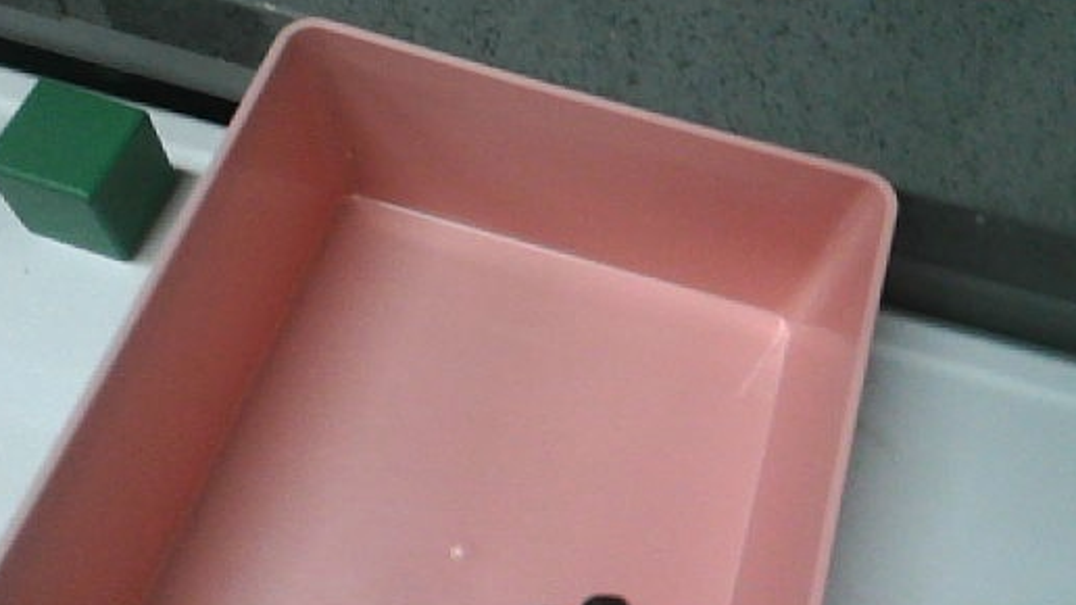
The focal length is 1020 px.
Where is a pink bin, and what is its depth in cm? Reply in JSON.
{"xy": [826, 449], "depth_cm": 35.6}
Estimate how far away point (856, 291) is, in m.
0.39
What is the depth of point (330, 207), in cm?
46.5
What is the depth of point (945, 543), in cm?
44.0
